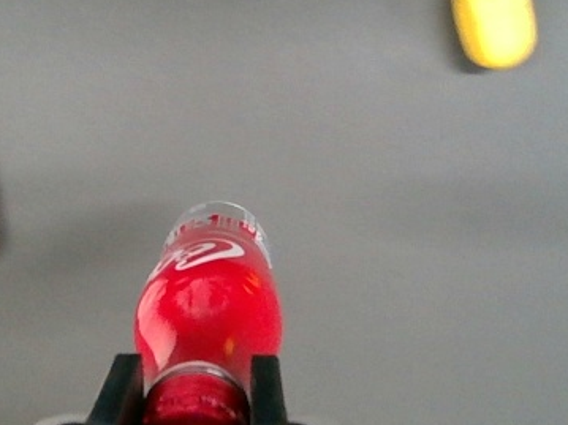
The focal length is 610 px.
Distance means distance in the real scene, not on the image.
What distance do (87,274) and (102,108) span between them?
5.97 inches

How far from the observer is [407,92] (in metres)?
0.52

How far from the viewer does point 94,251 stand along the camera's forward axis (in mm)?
535

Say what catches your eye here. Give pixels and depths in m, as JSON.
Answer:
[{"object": "bottle", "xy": [204, 302], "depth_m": 0.196}]

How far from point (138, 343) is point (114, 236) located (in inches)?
13.73

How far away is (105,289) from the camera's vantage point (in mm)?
547

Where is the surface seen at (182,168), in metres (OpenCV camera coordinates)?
(-0.088, -0.039, 0.522)

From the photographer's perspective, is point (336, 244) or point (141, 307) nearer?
point (141, 307)

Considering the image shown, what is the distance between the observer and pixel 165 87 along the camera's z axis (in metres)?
0.50

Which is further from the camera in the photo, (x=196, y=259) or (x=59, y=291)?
(x=59, y=291)

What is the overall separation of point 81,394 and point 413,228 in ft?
1.14

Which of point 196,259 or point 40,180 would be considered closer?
point 196,259

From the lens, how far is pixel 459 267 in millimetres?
572

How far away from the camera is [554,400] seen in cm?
62.1

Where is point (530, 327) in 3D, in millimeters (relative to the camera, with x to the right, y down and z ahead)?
(228, 107, 596)

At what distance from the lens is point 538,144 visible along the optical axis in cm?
54.6

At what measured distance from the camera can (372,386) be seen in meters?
0.60

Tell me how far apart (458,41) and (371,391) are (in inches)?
12.98
